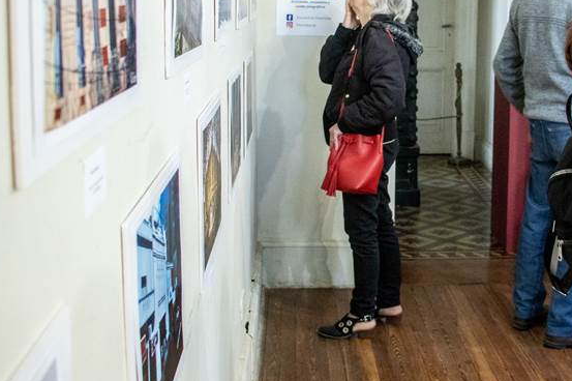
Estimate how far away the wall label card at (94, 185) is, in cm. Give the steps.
Edge pixels: (94, 151), (94, 211)
Physical span ~ 6.0 cm
Apparent span = 211 - 151 = 60 px
Focal length ~ 870 px
Depth = focal length * physical span / apparent span = 870 * 6.0 / 60 = 87.0 cm
